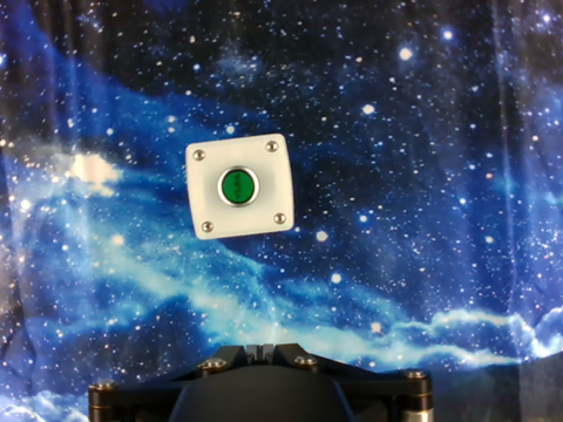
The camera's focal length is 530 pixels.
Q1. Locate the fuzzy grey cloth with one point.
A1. I don't see any fuzzy grey cloth in this image.

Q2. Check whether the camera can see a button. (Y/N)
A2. Y.

